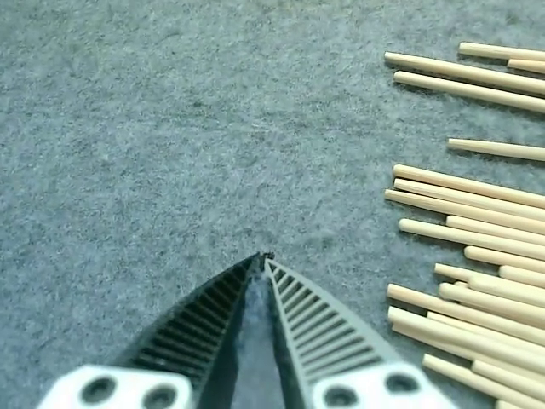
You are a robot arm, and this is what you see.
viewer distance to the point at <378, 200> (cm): 17.8
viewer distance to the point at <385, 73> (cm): 20.3
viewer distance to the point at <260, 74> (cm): 22.2
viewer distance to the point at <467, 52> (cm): 19.6
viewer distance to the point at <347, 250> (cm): 17.2
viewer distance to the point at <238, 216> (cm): 19.0
